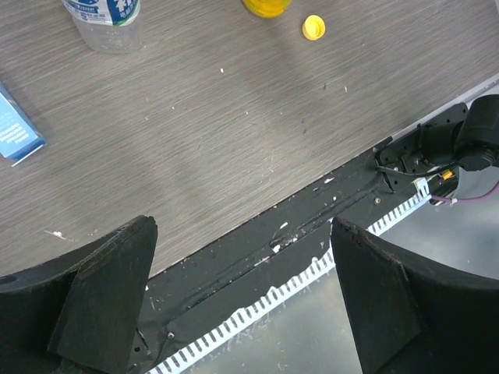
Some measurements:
Turning the image 90 degrees counterclockwise, in which half would the small blue box at (21, 139) land, bottom or top? -> bottom
Relative to the bottle at (107, 23), is the camera's pointing error a leftward one? -> no
